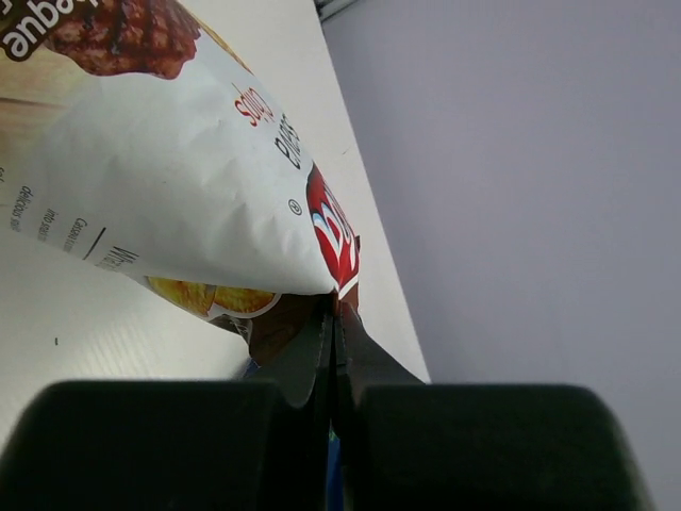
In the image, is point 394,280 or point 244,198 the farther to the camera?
point 394,280

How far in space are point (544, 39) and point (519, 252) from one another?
0.913ft

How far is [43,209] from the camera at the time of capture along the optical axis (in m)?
0.098

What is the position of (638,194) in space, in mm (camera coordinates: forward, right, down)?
(511, 370, -81)

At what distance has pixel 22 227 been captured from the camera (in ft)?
0.331

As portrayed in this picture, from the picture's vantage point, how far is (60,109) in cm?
9.3

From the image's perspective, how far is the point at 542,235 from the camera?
22.71 inches

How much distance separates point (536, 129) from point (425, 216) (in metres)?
0.195

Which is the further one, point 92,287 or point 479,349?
point 479,349

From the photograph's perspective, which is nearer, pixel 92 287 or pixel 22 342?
pixel 22 342

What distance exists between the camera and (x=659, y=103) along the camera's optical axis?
480 mm

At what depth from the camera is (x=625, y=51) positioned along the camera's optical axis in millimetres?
482

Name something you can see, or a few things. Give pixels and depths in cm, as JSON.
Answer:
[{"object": "brown-and-white Chuba bag", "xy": [193, 181], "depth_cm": 10.5}]

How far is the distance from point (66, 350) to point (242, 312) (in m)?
0.149

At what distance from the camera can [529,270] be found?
59.7 cm

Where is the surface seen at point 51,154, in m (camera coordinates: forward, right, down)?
(0.094, -0.066, -0.024)

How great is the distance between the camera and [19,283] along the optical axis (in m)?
0.211
